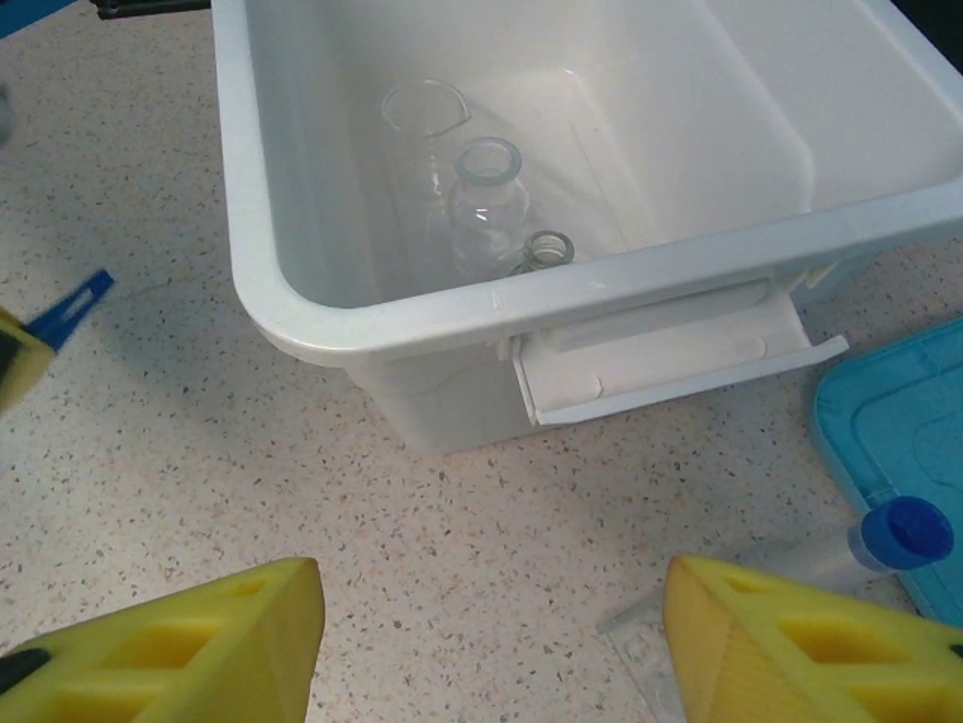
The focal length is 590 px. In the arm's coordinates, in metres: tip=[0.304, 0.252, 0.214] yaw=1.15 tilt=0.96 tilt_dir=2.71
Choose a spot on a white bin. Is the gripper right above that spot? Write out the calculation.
White bin: at (452, 309)
Where the gripper would land: (488, 654)
Error right in the image ≈ -0.009 m
Error up in the image ≈ 0.072 m
Image right, in the arm's axes = (cos(yaw), sin(yaw)) = (cos(1.15), sin(1.15)) = (0.408, 0.913)
Image up, in the arm's axes = (-sin(yaw), cos(yaw)) = (-0.913, 0.408)
Move = error right × image right + error up × image up = -0.009 × (0.408, 0.913) + 0.072 × (-0.913, 0.408) = (-0.069, 0.021) m
New position = tip + move = (0.304, 0.252) + (-0.069, 0.021) = (0.235, 0.273) m
Length of the move = √((-0.069)² + 0.021²) = 0.072 m
Lined up (within 0.02 m)? 0.072 ≥ 0.02, so no
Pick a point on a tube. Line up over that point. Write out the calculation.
Tube: at (888, 546)
Where the gripper would land: (488, 654)
Error right in the image ≈ 0.092 m
Error up in the image ≈ 0.013 m
Image right, in the arm's axes = (cos(yaw), sin(yaw)) = (cos(1.15), sin(1.15)) = (0.408, 0.913)
Image up, in the arm's axes = (-sin(yaw), cos(yaw)) = (-0.913, 0.408)
Move = error right × image right + error up × image up = 0.092 × (0.408, 0.913) + 0.013 × (-0.913, 0.408) = (0.026, 0.089) m
New position = tip + move = (0.304, 0.252) + (0.026, 0.089) = (0.330, 0.341) m
Length of the move = √(0.026² + 0.089²) = 0.093 m
Lined up before the move (within 0.02 m)? 0.093 ≥ 0.02, so no
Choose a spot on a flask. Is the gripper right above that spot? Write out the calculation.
Flask: at (486, 189)
Where the gripper would land: (488, 654)
Error right in the image ≈ 0.001 m
Error up in the image ≈ 0.212 m
Image right, in the arm's axes = (cos(yaw), sin(yaw)) = (cos(1.15), sin(1.15)) = (0.408, 0.913)
Image up, in the arm's axes = (-sin(yaw), cos(yaw)) = (-0.913, 0.408)
Move = error right × image right + error up × image up = 0.001 × (0.408, 0.913) + 0.212 × (-0.913, 0.408) = (-0.193, 0.087) m
New position = tip + move = (0.304, 0.252) + (-0.193, 0.087) = (0.111, 0.339) m
Length of the move = √((-0.193)² + 0.087²) = 0.212 m
Lined up (within 0.02 m)? 0.212 ≥ 0.02, so no
